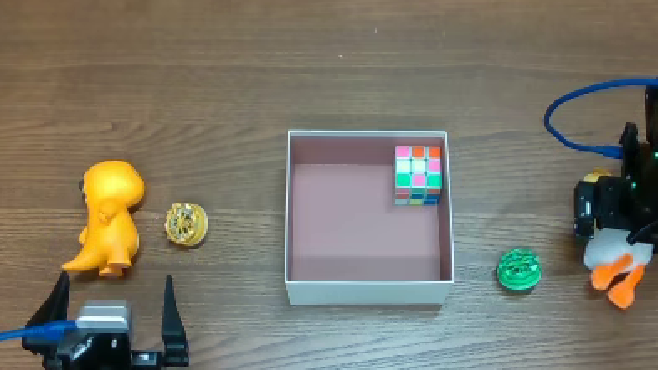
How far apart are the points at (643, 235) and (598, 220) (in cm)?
5.3
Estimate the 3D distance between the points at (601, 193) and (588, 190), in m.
0.03
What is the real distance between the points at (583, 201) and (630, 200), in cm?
6.0
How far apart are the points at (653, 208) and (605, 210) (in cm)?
5.6
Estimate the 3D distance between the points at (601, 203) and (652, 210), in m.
0.06
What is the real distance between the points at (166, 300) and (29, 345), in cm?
12.7
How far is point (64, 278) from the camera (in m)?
0.74
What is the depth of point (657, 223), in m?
0.82
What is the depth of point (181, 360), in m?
0.75
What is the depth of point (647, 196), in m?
0.79
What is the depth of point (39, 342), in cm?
68.8
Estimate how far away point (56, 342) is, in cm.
68.5
